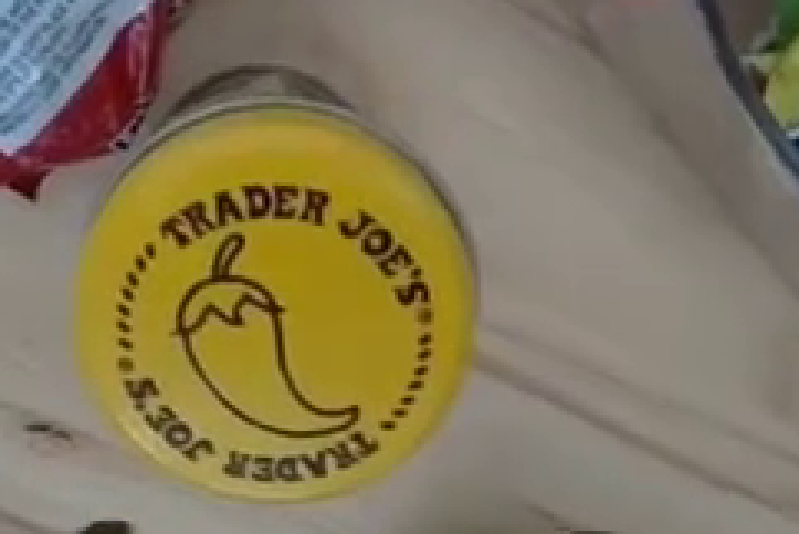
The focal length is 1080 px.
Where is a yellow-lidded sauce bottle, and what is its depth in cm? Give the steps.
Location: (276, 336)
Edges: (121, 176), (431, 431)
Apparent size = √((431 - 121)² + (431 - 176)²) = 401 px
Physical size ≈ 4.8 cm
Distance from the camera = focal length × physical size / apparent size = 1080 × 4.8 / 401 = 12.9 cm
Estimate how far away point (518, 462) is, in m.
0.25
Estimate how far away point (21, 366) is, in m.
0.24
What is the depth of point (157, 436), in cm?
13.3
